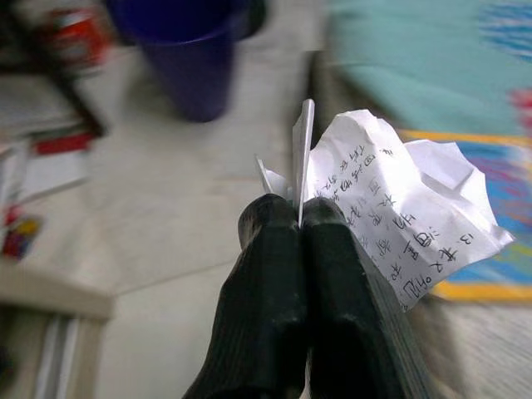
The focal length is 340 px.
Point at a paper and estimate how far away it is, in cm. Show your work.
Location: (412, 201)
Endpoints: (334, 119), (463, 265)
Apparent span = sqrt((463 - 334)^2 + (265 - 119)^2) = 195 px
Real span: about 6.1 cm
Distance = focal length * real span / apparent span = 340 * 6.1 / 195 = 10.6 cm
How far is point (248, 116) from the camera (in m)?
0.966
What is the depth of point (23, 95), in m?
0.880
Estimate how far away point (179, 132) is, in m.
0.947
